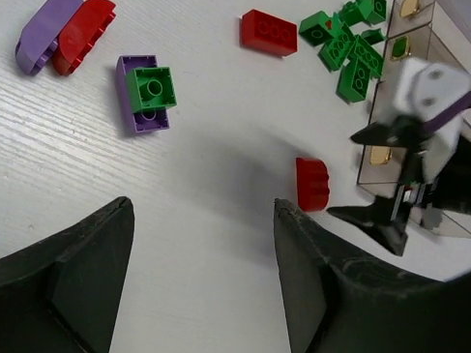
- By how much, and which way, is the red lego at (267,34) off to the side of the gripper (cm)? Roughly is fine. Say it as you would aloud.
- Right by six centimetres
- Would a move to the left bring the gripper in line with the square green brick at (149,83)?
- Yes
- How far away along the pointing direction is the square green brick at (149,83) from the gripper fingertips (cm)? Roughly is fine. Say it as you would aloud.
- Sixteen centimetres
